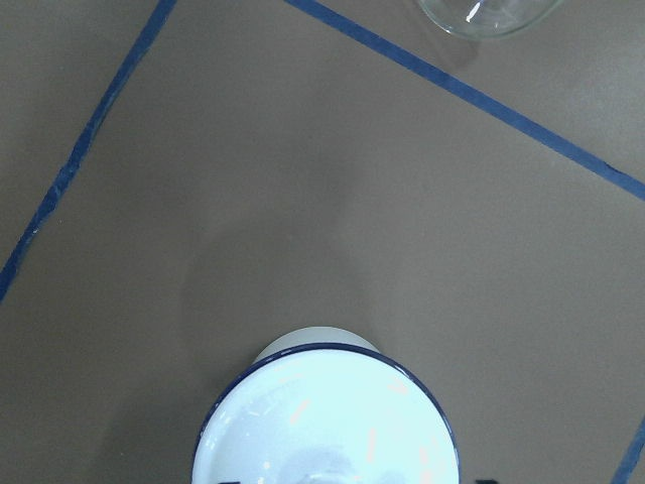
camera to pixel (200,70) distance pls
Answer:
296 millimetres.
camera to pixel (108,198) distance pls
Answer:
292 millimetres.
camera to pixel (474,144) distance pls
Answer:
299 millimetres.
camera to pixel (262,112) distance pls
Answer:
296 millimetres.
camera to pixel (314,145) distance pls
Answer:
297 millimetres.
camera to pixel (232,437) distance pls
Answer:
190 millimetres.
